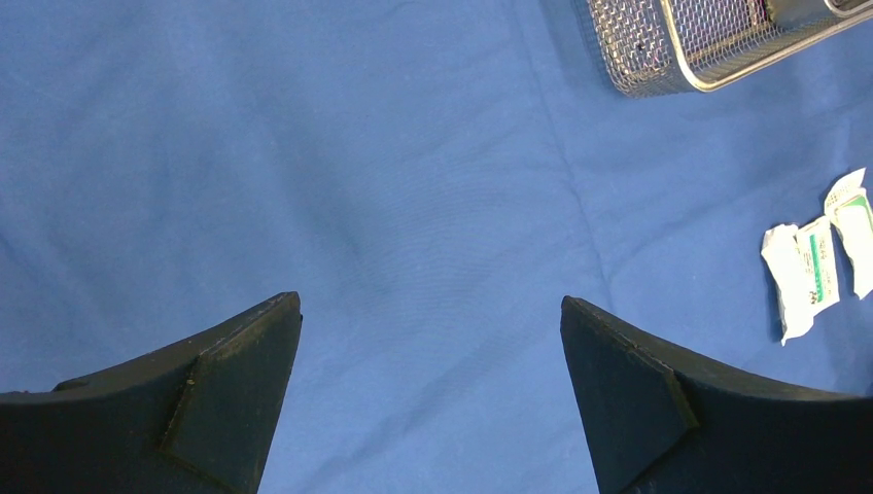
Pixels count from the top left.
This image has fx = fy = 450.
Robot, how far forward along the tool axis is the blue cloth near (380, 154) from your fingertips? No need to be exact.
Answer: Looks like 14cm.
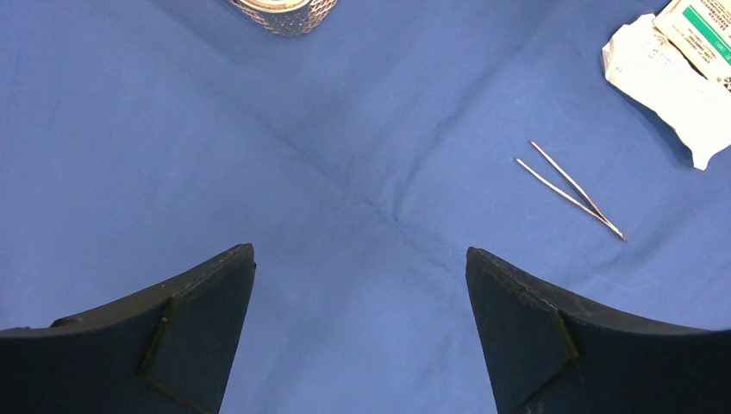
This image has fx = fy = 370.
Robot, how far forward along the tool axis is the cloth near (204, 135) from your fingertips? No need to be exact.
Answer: Looks like 12cm.
